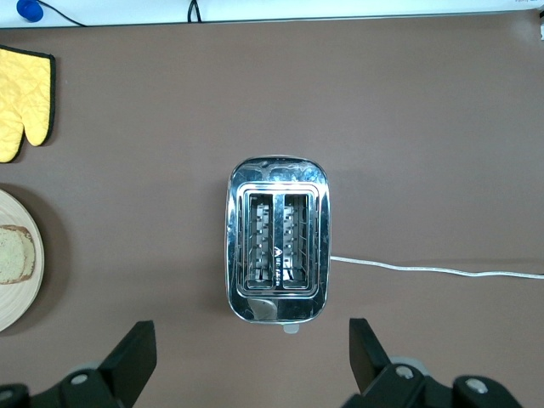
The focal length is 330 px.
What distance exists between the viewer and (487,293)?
2.209ft

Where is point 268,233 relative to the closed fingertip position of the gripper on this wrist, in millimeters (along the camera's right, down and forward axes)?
(2, -16, 354)

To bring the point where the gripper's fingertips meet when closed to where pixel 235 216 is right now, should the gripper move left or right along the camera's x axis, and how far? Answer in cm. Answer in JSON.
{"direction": "left", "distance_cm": 4.5}

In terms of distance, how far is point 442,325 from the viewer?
67.0 centimetres

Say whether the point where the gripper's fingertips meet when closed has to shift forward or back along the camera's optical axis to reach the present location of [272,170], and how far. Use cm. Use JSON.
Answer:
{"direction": "forward", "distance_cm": 32.1}

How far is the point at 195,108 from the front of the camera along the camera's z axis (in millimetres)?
663

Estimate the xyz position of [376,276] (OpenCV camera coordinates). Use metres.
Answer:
(0.209, 0.145, 0.667)

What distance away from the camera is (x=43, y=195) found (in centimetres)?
65.2

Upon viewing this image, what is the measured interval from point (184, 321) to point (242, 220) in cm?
30.3

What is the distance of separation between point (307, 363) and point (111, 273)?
43.3 centimetres

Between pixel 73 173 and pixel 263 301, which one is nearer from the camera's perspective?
pixel 263 301

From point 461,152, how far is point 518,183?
0.136m

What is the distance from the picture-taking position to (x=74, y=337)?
65.0 centimetres

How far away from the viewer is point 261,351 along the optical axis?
2.167ft

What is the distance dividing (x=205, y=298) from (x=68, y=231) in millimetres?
305

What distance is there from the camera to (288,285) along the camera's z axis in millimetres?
498

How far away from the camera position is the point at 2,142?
63.6 centimetres

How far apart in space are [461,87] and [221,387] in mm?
787

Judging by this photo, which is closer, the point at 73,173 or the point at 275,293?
the point at 275,293

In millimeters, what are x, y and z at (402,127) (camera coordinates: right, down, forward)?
(264, -161, 673)

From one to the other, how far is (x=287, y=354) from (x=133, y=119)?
568mm

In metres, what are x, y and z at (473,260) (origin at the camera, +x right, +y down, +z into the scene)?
(0.411, 0.114, 0.673)

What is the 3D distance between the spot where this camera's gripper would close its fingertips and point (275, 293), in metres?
0.330

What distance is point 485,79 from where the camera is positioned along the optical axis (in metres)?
0.679

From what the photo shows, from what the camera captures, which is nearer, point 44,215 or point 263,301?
point 263,301
